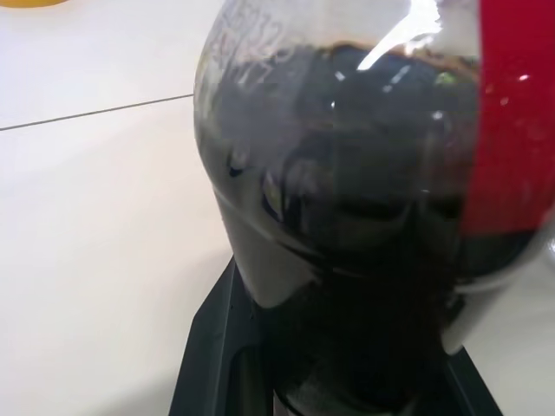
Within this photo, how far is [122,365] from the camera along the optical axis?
117 mm

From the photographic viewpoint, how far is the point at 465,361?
7.4cm

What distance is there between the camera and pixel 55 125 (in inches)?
8.22

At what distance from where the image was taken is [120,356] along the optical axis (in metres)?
0.118

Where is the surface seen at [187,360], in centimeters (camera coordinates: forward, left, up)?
(7.7, 2.1, -3.4)

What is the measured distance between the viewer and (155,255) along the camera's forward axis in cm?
14.7

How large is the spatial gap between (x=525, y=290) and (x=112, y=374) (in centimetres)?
16.4

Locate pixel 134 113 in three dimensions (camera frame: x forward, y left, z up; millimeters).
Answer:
(221, 93, 63)

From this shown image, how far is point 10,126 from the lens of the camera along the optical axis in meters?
0.206

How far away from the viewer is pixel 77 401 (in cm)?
10.9

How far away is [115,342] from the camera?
121 mm
